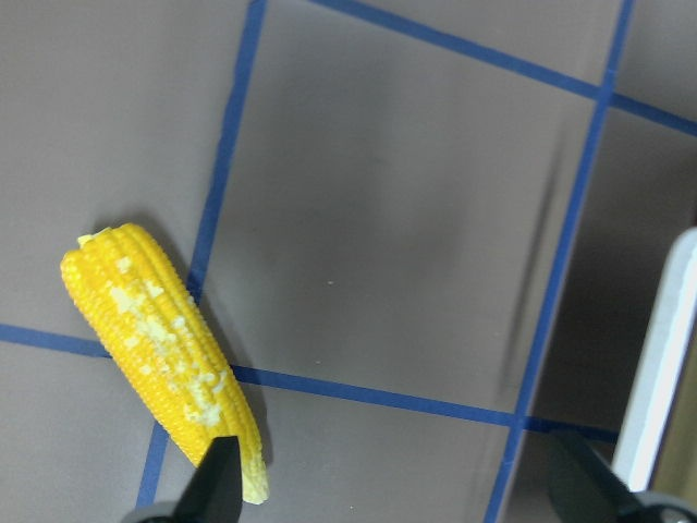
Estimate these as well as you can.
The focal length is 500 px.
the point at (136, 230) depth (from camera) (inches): 10.8
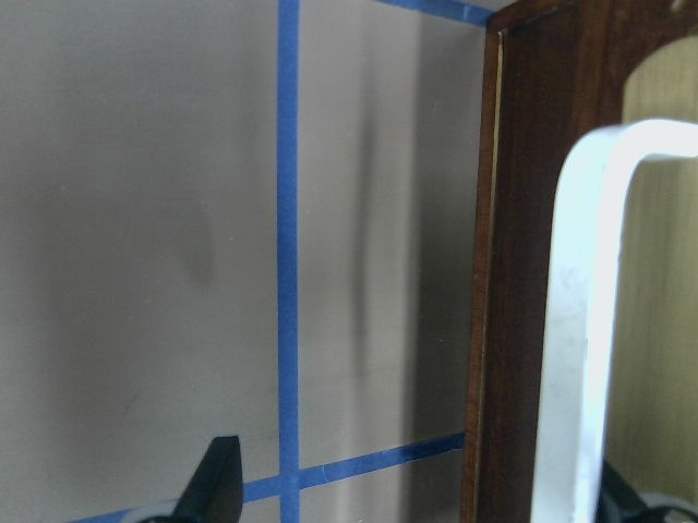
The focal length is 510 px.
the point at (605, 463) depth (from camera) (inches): 5.0
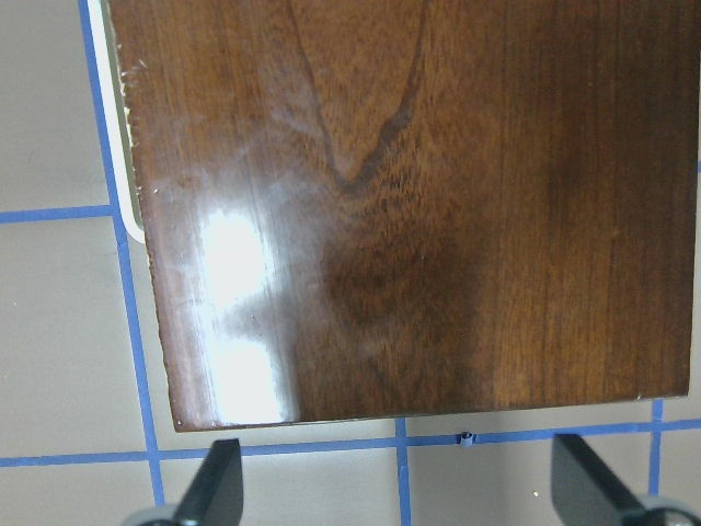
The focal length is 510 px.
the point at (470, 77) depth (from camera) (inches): 8.9
